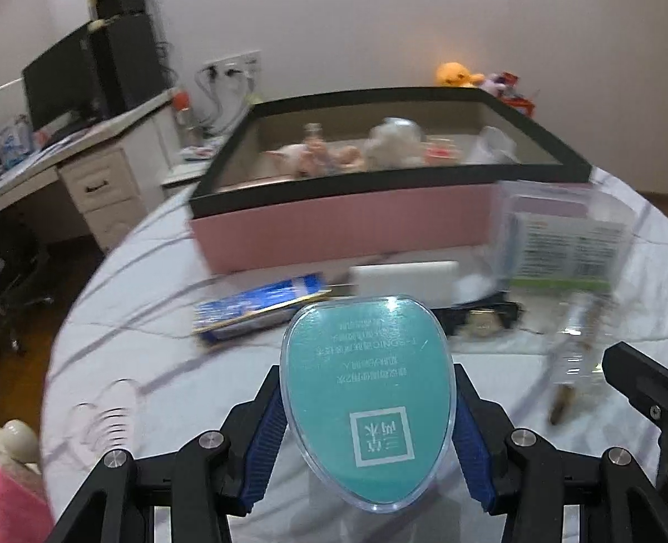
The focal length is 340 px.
Prompt: Give the depth of the spot at pixel [233, 166] relative to the camera. Answer in inches. No need to be exact. Don't use digits.
Response: Eleven inches.

Prompt: Estimate depth: the spot at pixel [263, 337]. Answer in inches. No need to be exact. Don't use digits.
Response: Seven inches.

Prompt: Find the distance between the spot at pixel [365, 223] and the spot at pixel [534, 304]. Answer in inches. No need to be exact. Don't use digits.
Response: Four inches.

Prompt: Does the spot at pixel [534, 304] appear deeper in the image than the spot at pixel [282, 506]?
Response: Yep.

Prompt: Between the spot at pixel [505, 75] and the spot at pixel [282, 506], how far is it? Answer in inches. No need to be exact. Don't use digits.
Response: Fifty-nine inches.

Prompt: How far off is the spot at pixel [505, 75] from whoever took this picture? Answer in inches. No need to be exact. Don't use digits.
Response: Forty-three inches.

Prompt: Camera-to-spot at pixel [365, 223] range? Answer in inches. No need to be exact. Don't use digits.
Response: Eight inches.

Prompt: Please tell me the depth of the spot at pixel [572, 78] as seen from the camera. Answer in inches. No need to be exact. Don't use digits.
Response: Forty-two inches.

